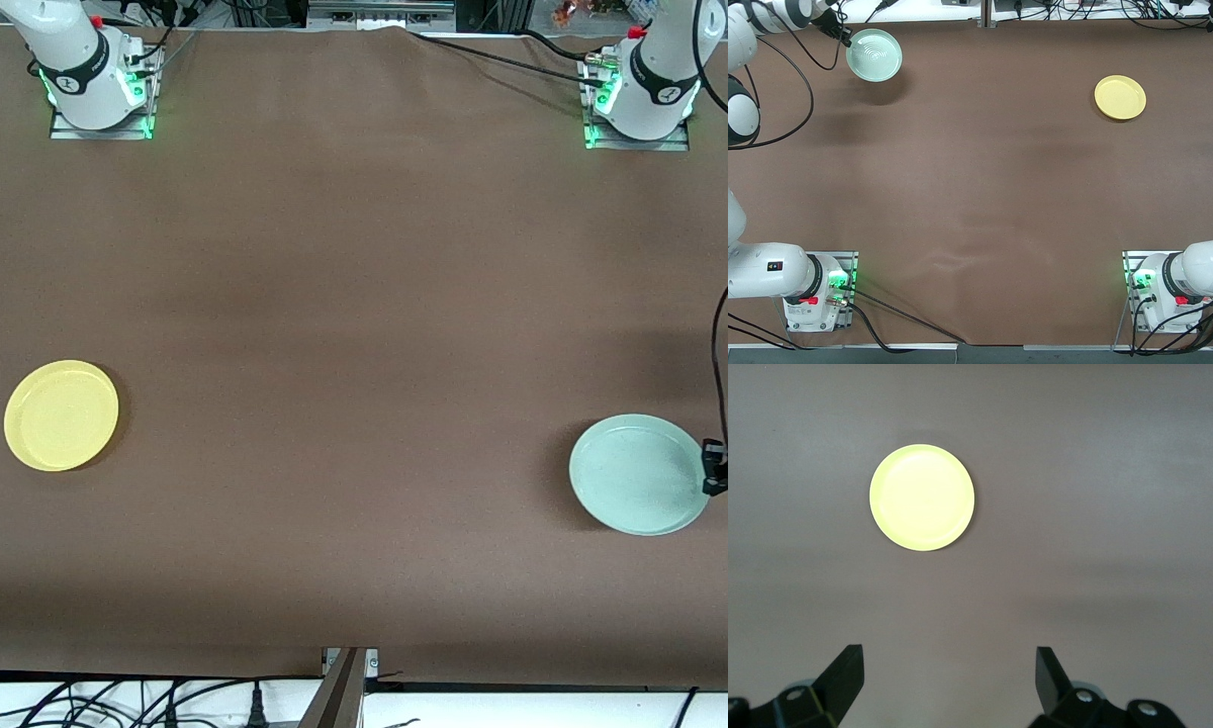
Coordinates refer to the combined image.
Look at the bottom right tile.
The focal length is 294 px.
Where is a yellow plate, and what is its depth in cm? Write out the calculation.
Location: (922, 496)
Edges: (922, 444), (922, 550)
Apparent span = 550 − 444 = 106 px
Actual span ≈ 18.6 cm
Depth = focal length × actual span ÷ apparent span = 294 × 18.6 ÷ 106 = 51.6 cm
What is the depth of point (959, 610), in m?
0.569
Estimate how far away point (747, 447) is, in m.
0.523
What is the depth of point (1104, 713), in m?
0.099
